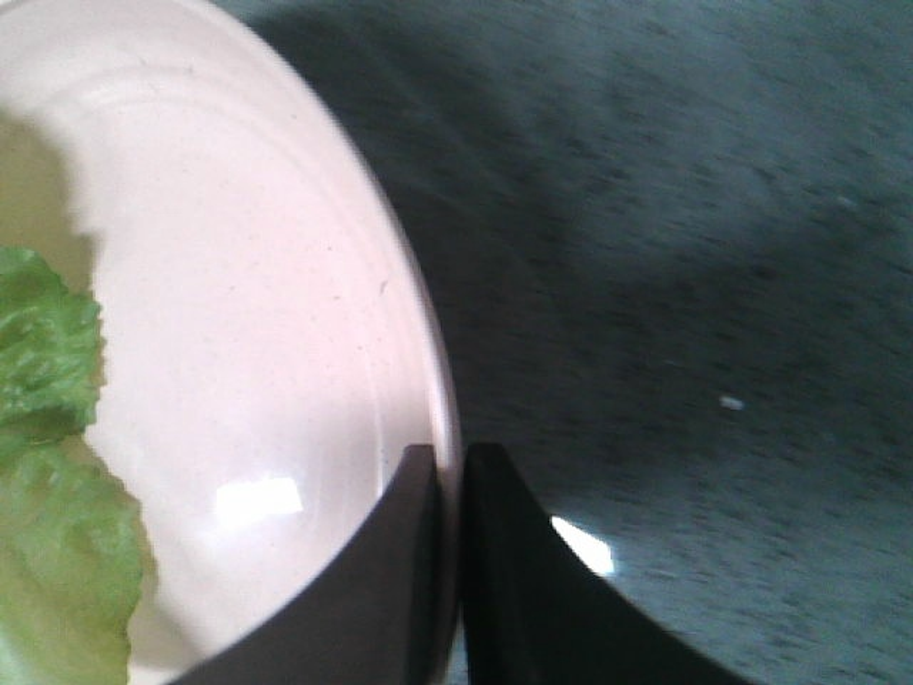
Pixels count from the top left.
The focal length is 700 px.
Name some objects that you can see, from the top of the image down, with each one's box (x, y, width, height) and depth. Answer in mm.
green lettuce leaf: [0, 247, 101, 194], 185 mm
green lettuce leaf: [0, 438, 143, 247], 178 mm

